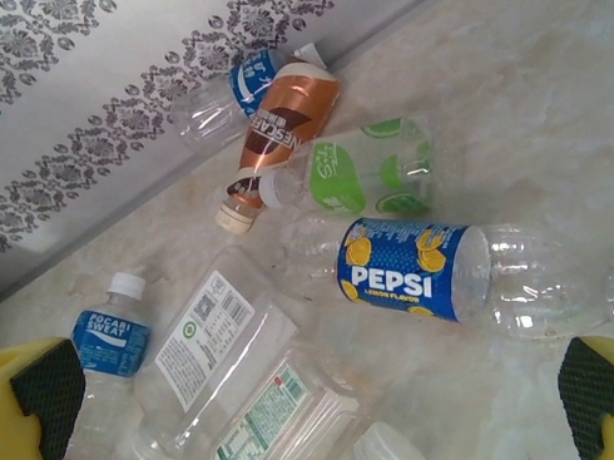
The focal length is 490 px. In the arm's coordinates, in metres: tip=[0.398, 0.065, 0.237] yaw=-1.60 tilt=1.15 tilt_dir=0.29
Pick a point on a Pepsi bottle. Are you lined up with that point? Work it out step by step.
Pepsi bottle: pixel (445, 273)
Going straight down, the gripper lands at: (579, 451)
Gap right in the picture ≈ -0.033 m
Gap up in the picture ≈ 0.083 m
Picture right, in the arm's axes = (cos(yaw), sin(yaw)) = (cos(-1.60), sin(-1.60)) = (-0.029, -1.000)
Picture up, in the arm's axes = (-sin(yaw), cos(yaw)) = (1.000, -0.029)
Move = gap right × picture right + gap up × picture up = -0.033 × (-0.029, -1.000) + 0.083 × (1.000, -0.029) = (0.084, 0.031) m
Goal = tip + move = (0.398, 0.065) + (0.084, 0.031) = (0.482, 0.096) m
Length of the move = √(0.084² + 0.031²) = 0.090 m
Lined up (within 0.02 m)? 0.090 ≥ 0.02, so no
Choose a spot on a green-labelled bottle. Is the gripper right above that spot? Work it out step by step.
Green-labelled bottle: pixel (370, 171)
Going straight down, the gripper lands at: (579, 451)
Gap right in the picture ≈ -0.074 m
Gap up in the picture ≈ 0.167 m
Picture right, in the arm's axes = (cos(yaw), sin(yaw)) = (cos(-1.60), sin(-1.60)) = (-0.029, -1.000)
Picture up, in the arm's axes = (-sin(yaw), cos(yaw)) = (1.000, -0.029)
Move = gap right × picture right + gap up × picture up = -0.074 × (-0.029, -1.000) + 0.167 × (1.000, -0.029) = (0.169, 0.069) m
Goal = tip + move = (0.398, 0.065) + (0.169, 0.069) = (0.567, 0.134) m
Length of the move = √(0.169² + 0.069²) = 0.183 m
Lined up (within 0.02 m)? 0.183 ≥ 0.02, so no
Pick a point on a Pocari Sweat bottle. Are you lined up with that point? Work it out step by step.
Pocari Sweat bottle: pixel (107, 352)
Going straight down, the gripper lands at: (579, 451)
Gap right in the picture ≈ -0.346 m
Gap up in the picture ≈ 0.090 m
Picture right, in the arm's axes = (cos(yaw), sin(yaw)) = (cos(-1.60), sin(-1.60)) = (-0.029, -1.000)
Picture up, in the arm's axes = (-sin(yaw), cos(yaw)) = (1.000, -0.029)
Move = gap right × picture right + gap up × picture up = -0.346 × (-0.029, -1.000) + 0.090 × (1.000, -0.029) = (0.100, 0.343) m
Goal = tip + move = (0.398, 0.065) + (0.100, 0.343) = (0.498, 0.408) m
Length of the move = √(0.100² + 0.343²) = 0.357 m
Lined up (within 0.02 m)? 0.357 ≥ 0.02, so no
